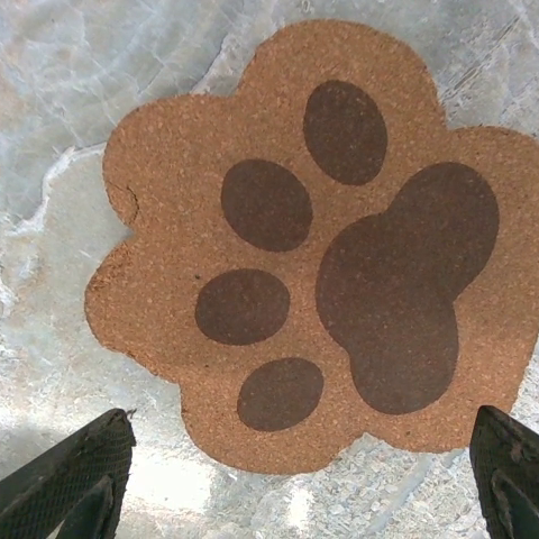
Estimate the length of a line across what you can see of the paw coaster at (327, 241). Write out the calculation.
True size ≈ 12.3 cm
Edges: (243, 469), (391, 39)
Size in the image = √((391 − 243)² + (469 − 39)²) = 455 px
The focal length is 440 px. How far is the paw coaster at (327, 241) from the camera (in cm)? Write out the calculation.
Distance = focal length × true size / size in the image = 440 × 12.3 / 455 = 11.9 cm
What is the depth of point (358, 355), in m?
0.12
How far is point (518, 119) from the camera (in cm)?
11.4
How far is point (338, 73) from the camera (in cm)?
10.4
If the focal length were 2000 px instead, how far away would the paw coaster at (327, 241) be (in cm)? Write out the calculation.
Distance = focal length × true size / size in the image = 2000 × 12.3 / 455 = 54.1 cm
